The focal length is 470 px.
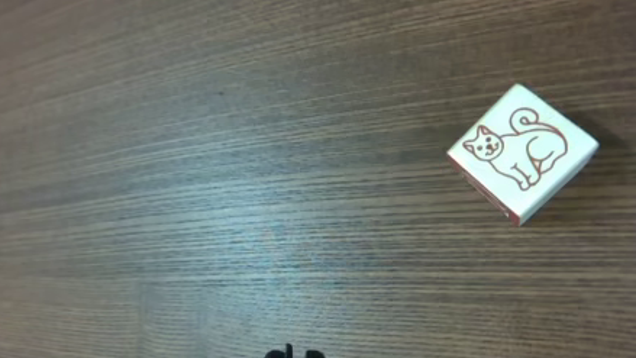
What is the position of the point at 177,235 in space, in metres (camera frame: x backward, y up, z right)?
(-0.227, -0.028, -0.069)

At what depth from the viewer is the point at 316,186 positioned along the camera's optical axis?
8.00 inches

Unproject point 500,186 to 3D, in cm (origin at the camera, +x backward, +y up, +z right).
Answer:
(-14.5, -0.2, 5.5)

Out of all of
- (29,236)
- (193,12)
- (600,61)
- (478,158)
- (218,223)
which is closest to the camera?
(478,158)

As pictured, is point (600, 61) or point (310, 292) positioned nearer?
point (600, 61)

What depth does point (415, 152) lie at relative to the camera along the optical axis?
189mm

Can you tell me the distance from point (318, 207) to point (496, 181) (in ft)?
0.257

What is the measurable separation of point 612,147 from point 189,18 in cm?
20.3

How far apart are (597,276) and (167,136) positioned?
197mm

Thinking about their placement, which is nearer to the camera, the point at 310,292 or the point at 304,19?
the point at 310,292

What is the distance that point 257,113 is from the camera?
0.222 meters

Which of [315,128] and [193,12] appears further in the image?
[193,12]

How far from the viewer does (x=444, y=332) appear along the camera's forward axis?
17.3cm

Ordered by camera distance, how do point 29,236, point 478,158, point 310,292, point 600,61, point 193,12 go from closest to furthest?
point 478,158, point 600,61, point 310,292, point 193,12, point 29,236

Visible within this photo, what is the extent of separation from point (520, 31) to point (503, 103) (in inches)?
1.97

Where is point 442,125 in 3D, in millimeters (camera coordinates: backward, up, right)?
(-187, 21, 48)

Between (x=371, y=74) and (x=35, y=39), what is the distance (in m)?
0.232

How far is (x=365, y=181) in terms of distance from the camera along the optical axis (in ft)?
0.640

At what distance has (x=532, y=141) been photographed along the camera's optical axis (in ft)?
0.472

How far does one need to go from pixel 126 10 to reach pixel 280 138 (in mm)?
134

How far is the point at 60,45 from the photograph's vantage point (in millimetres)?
288

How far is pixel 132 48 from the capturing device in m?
0.262

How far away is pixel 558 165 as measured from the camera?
0.459 feet
